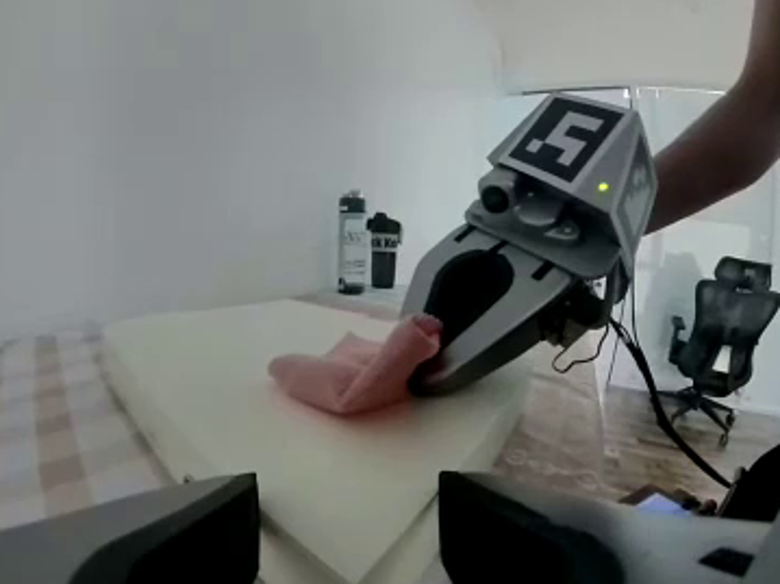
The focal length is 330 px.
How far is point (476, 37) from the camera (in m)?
1.472
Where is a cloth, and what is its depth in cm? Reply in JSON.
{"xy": [346, 376], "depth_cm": 16.3}
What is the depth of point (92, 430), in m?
0.219
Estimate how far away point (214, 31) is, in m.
0.515
